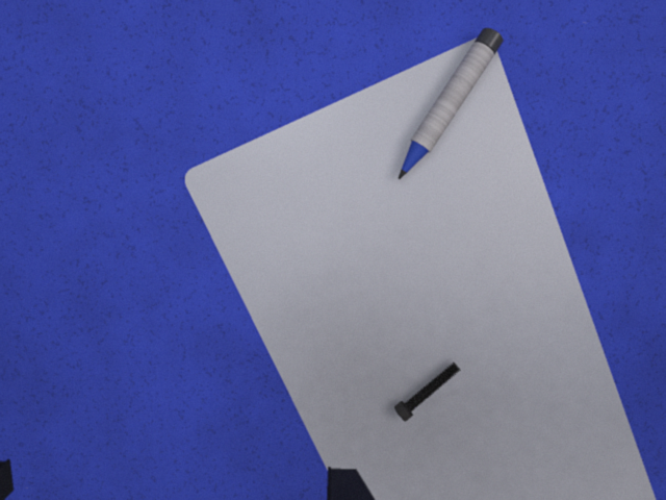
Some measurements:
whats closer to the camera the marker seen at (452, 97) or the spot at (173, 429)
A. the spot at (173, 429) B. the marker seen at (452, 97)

B. the marker seen at (452, 97)

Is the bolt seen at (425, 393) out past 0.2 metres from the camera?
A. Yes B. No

A. Yes

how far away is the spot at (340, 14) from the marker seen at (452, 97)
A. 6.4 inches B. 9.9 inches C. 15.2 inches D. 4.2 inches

D. 4.2 inches

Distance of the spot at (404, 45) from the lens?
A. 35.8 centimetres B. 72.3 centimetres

A. 35.8 centimetres

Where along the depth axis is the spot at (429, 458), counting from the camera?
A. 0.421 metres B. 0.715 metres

A. 0.421 metres

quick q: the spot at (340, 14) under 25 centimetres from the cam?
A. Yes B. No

B. No

